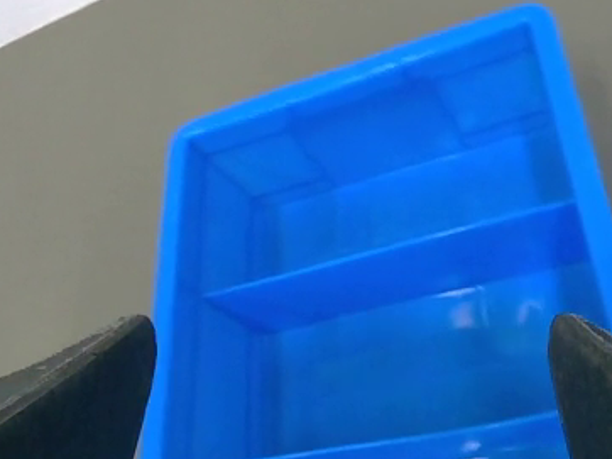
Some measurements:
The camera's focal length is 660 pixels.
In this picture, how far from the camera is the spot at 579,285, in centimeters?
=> 30.3 centimeters
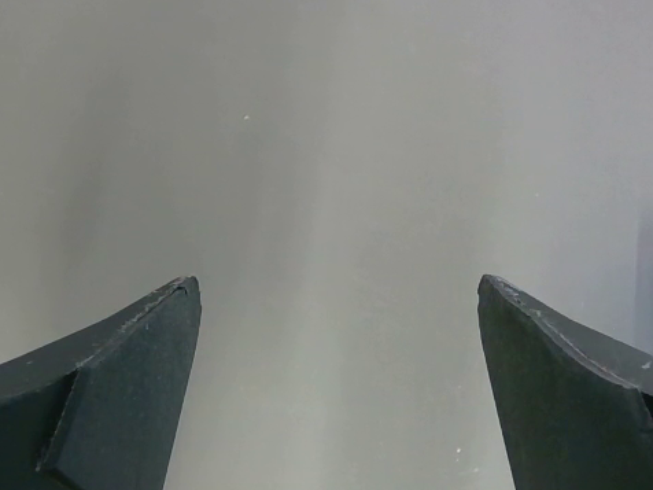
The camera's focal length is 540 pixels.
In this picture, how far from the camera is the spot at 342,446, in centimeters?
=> 37.0 centimeters
